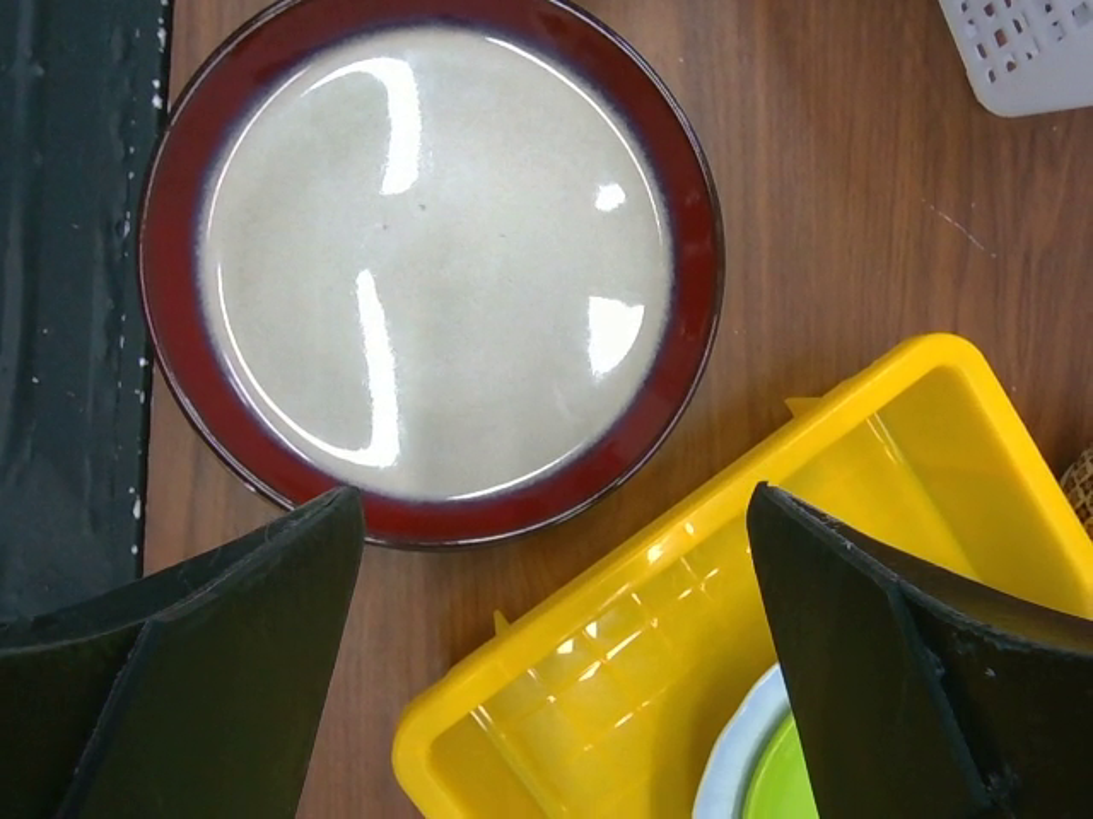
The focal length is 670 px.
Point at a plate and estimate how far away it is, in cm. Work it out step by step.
Location: (431, 226)
Opposite edges: (142, 273), (721, 273)
Size in the image = 721 - 142 = 579 px
Actual size ~ 19.9 cm
Distance from the camera = focal length * actual size / size in the image = 670 * 19.9 / 579 = 23.0 cm
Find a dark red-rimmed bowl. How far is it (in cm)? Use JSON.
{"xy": [294, 29], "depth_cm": 22.4}
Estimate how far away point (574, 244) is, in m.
0.252
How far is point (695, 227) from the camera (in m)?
0.245
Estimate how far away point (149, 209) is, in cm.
22.2
